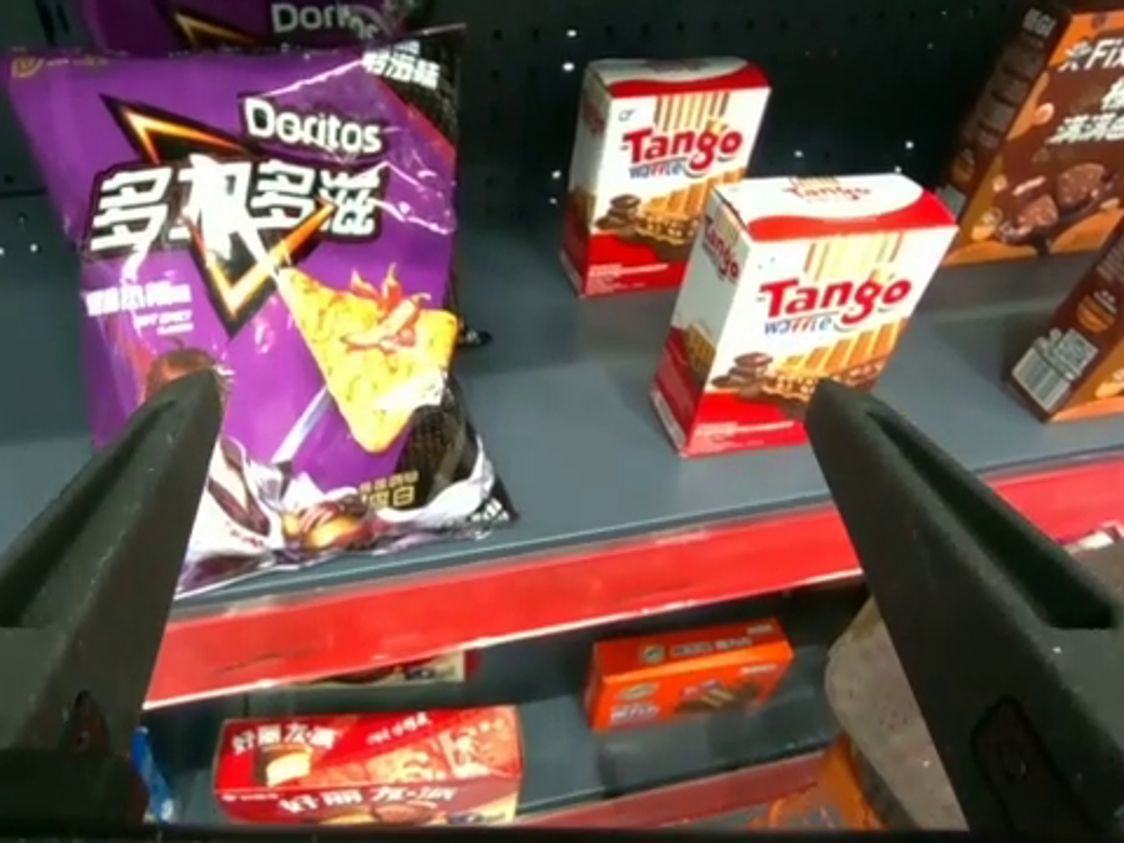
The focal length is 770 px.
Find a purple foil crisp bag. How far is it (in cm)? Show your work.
Location: (251, 167)
Edge pixels: (231, 54), (286, 568)
Size in the image = √((286 − 231)² + (568 − 54)²) = 517 px
Physical size ≈ 21.8 cm
Depth = focal length × physical size / size in the image = 770 × 21.8 / 517 = 32.5 cm
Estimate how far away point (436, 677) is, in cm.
75.5
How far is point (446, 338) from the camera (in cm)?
33.6
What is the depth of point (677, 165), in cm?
45.8
